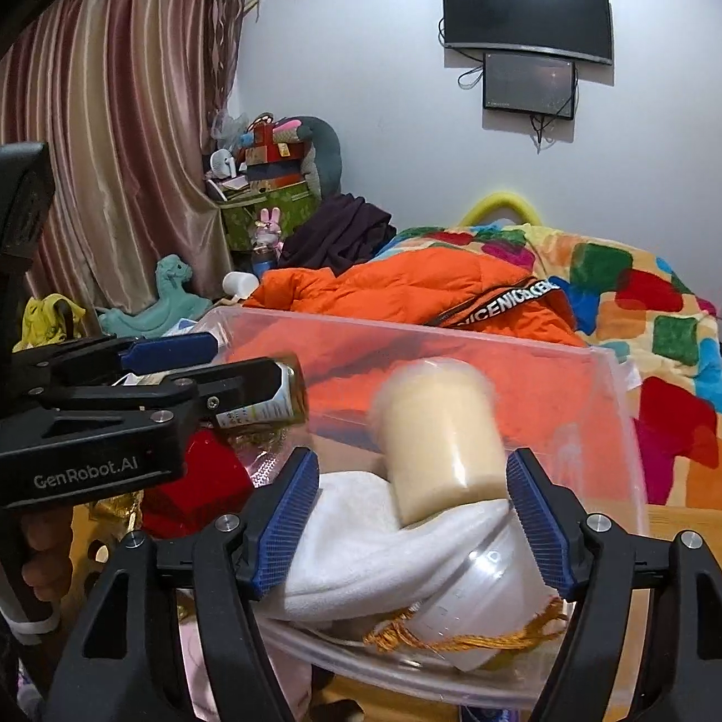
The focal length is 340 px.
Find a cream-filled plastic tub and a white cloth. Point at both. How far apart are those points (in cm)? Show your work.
Cream-filled plastic tub: pixel (439, 434), depth ≈ 13.5 cm
White cloth: pixel (361, 545), depth ≈ 10.1 cm
Difference across the image ≈ 4.2 cm
Depth difference = 13.5 - 10.1 = 3.4 cm
Straight-line distance = √(difference across the image² + depth difference²) = √(4.2² + 3.4²) = 5.4 cm
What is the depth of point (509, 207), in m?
1.45
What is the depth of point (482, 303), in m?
0.30
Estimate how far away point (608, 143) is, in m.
1.07
